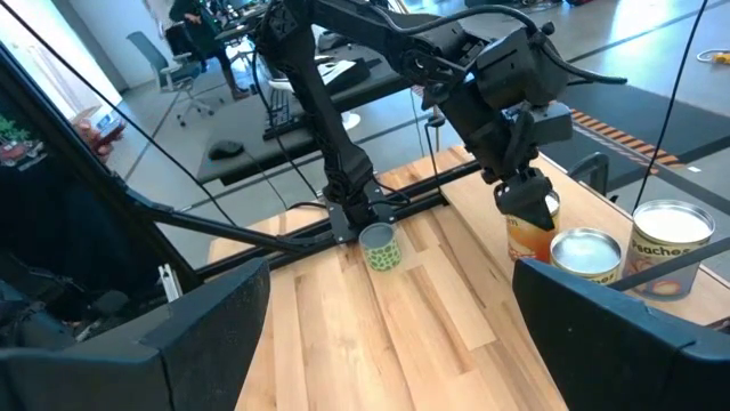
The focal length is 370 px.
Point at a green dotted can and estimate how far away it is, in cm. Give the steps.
Position in the image: (379, 244)
Edge pixels: (373, 223), (386, 269)
Apparent span = √((386 - 373)² + (269 - 223)²) = 48 px
True span ≈ 8.5 cm
Distance = focal length · true span / apparent span = 370 · 8.5 / 48 = 65.5 cm
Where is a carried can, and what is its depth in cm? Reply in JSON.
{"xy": [528, 239], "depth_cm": 47.9}
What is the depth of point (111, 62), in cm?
491.0
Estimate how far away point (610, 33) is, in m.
3.08
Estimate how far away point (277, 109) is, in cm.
115.7
